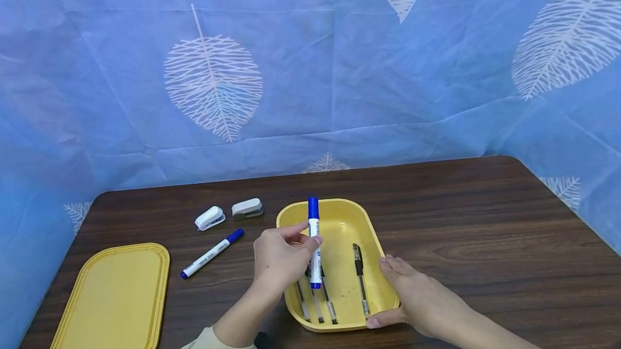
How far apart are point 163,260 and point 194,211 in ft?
0.449

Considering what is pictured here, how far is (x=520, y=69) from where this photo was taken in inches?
25.30

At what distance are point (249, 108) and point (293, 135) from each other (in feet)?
0.371

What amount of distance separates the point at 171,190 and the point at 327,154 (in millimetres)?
386

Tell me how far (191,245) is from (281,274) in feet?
0.958

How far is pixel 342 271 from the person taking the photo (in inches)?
21.16

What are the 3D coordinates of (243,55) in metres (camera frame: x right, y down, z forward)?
(-0.108, -0.211, 0.481)

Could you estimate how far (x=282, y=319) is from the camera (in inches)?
19.05

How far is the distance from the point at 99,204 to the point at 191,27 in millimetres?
505

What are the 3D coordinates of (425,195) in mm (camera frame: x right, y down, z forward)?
(238, 48, 676)

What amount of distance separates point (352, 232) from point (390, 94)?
288 millimetres

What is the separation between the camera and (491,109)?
27.49 inches

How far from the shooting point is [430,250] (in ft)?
1.905

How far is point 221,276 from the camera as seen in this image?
0.536m

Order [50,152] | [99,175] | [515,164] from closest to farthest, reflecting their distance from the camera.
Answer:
[50,152] < [99,175] < [515,164]

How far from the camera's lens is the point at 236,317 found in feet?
1.038

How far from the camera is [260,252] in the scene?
1.240ft

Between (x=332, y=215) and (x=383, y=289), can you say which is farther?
(x=332, y=215)

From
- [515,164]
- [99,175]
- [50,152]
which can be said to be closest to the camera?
[50,152]

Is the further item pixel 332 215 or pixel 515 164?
pixel 515 164

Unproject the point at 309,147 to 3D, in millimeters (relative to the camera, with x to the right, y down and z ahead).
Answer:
(-3, -64, 657)

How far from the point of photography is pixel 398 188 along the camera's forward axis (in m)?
0.688

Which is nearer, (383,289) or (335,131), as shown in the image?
(383,289)
